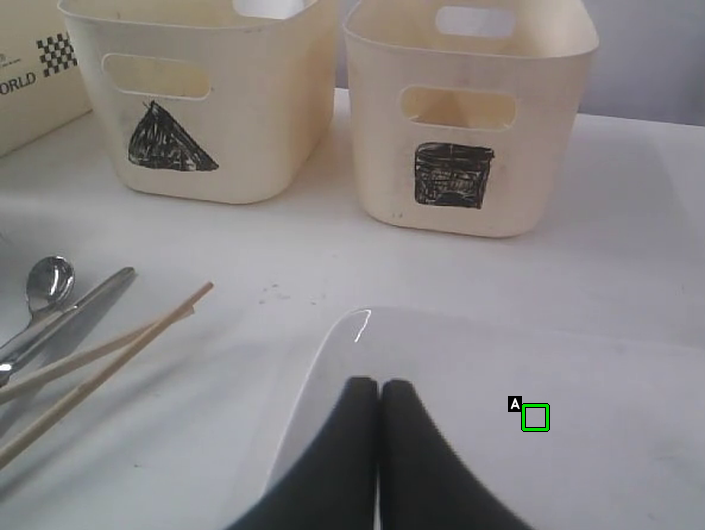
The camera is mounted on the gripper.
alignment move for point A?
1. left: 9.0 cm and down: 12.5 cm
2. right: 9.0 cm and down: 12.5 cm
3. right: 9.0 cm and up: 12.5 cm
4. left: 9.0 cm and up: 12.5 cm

2

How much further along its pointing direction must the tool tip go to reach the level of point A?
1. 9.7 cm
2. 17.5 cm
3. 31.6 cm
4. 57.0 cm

2

